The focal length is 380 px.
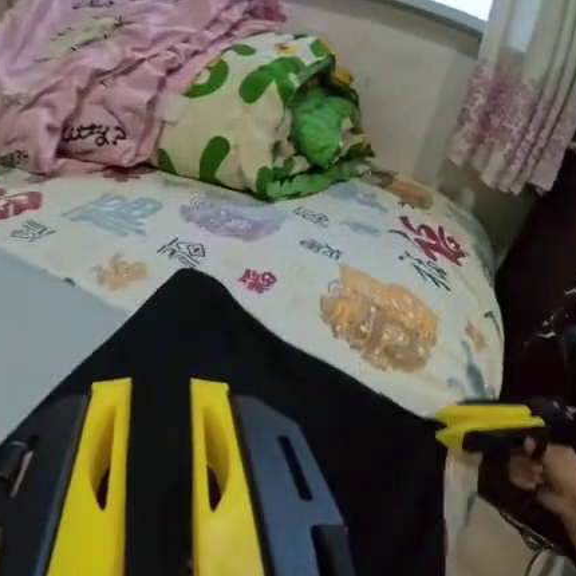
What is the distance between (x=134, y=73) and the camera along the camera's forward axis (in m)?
0.935

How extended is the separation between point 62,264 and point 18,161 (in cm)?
57.1

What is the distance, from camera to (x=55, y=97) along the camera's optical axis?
877mm

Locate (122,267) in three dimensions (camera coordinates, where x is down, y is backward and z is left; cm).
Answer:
(-4.5, -62.2, 28.4)

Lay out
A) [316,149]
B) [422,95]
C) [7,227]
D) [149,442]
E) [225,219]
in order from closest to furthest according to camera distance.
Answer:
[149,442] < [7,227] < [225,219] < [316,149] < [422,95]

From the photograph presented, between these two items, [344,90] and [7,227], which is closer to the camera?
[7,227]

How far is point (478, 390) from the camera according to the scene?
66.7cm

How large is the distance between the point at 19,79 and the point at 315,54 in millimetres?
931

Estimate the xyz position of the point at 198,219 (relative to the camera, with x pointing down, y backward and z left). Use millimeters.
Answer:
(-157, -831, 190)

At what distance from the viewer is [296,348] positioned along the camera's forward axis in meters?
0.543

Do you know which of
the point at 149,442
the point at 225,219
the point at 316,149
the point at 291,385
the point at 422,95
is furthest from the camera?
the point at 422,95

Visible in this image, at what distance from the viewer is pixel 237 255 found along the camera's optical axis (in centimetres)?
74.5

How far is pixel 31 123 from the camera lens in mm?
845

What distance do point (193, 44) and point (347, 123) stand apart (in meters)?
0.593

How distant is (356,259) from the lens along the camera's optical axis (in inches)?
34.16

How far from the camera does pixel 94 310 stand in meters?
0.515

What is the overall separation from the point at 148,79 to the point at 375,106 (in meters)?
0.967

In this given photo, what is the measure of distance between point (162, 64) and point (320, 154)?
530 mm

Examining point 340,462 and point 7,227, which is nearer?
point 340,462

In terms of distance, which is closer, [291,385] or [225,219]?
[291,385]

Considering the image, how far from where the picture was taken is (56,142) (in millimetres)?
865

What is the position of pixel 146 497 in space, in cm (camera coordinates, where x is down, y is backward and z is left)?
(19.6, -29.8, 12.5)

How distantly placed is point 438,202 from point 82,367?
140.9 centimetres
